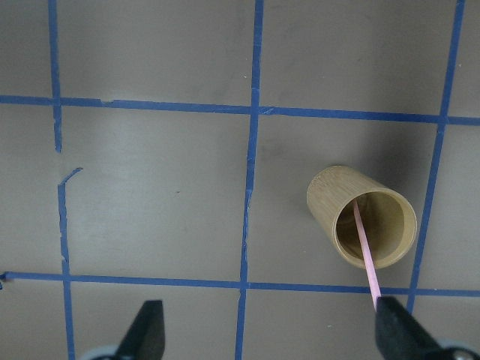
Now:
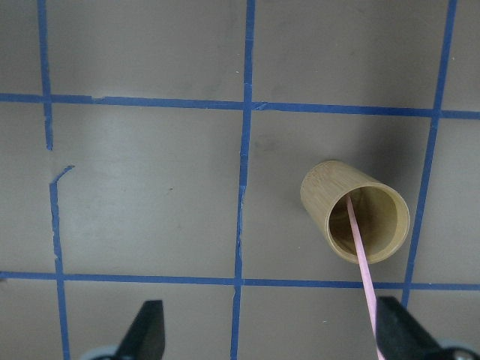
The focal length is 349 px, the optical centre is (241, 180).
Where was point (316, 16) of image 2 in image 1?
[324, 22]
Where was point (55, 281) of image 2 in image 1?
[61, 282]
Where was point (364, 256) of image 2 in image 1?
[371, 260]
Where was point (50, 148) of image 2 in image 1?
[59, 150]
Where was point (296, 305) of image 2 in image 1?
[301, 309]
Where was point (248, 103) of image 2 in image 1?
[255, 108]
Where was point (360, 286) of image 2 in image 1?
[367, 291]
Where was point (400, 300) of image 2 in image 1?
[406, 305]
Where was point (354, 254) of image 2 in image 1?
[361, 259]
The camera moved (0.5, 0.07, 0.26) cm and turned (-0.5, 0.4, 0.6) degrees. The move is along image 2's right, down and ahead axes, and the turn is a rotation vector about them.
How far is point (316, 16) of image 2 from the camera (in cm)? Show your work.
Match in image 1: (324, 22)
Lens distortion: small
Corrected for the turn = (324, 22) rotated by (0.5, -0.4, -0.6) degrees = (320, 18)
Parallax in x = 320 - 316 = 4 px, too small to triangulate
Depth by eye ≈ 41.0 cm
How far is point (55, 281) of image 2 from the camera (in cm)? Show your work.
Match in image 1: (61, 282)
Lens distortion: small
Corrected for the turn = (61, 282) rotated by (0.5, -0.4, -0.6) degrees = (59, 281)
Parallax in x = 59 - 55 = 4 px, too small to triangulate
Depth by eye ≈ 47.9 cm
